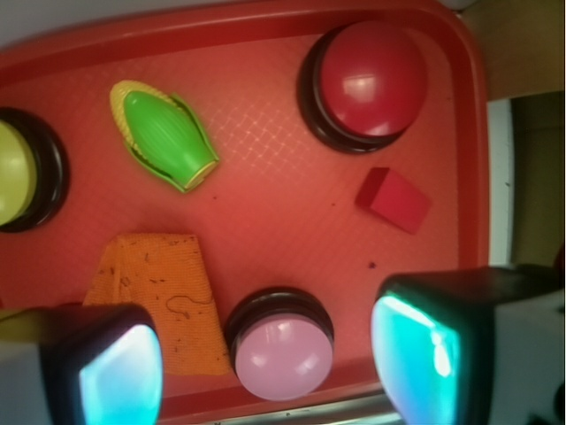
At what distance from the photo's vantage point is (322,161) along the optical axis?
0.21m

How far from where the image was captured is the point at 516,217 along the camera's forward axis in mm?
236

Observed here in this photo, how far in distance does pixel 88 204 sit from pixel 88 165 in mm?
26

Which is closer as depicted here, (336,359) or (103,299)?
(103,299)

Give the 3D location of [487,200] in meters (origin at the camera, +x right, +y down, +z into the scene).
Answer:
(0.167, -0.012, 0.212)

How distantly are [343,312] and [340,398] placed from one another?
75 mm

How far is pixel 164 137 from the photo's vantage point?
0.513ft

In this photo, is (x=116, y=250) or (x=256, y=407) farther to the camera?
(x=256, y=407)

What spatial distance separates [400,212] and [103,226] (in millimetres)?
208

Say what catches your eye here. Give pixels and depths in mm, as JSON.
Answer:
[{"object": "corn cob", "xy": [163, 135], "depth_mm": 156}, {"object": "pink button", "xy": [279, 354], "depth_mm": 196}]

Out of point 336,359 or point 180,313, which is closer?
point 180,313

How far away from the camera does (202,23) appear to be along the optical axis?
0.564ft

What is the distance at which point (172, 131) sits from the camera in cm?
15.7

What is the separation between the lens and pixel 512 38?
6.68 inches

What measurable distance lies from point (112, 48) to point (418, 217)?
0.785 feet

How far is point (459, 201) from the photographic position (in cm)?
22.5

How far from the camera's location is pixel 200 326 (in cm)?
19.7

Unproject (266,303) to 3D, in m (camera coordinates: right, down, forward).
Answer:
(-0.001, 0.061, 0.205)
